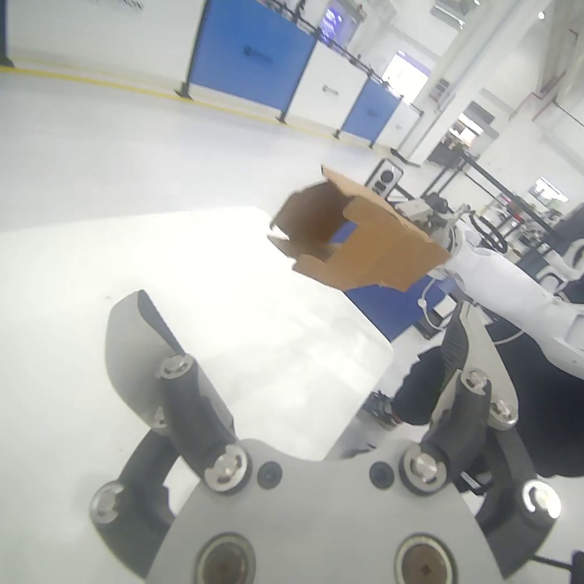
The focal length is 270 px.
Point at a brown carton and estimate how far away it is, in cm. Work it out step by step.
Location: (387, 252)
Opposite edges: (323, 283), (388, 204)
Size in pixels = √((388 - 323)² + (283 - 204)²) = 102 px
Real size ≈ 8.2 cm
Distance = focal length · real size / size in pixels = 270 · 8.2 / 102 = 21.7 cm
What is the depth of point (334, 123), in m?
4.369
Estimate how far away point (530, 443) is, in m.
0.533
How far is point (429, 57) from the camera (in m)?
4.855
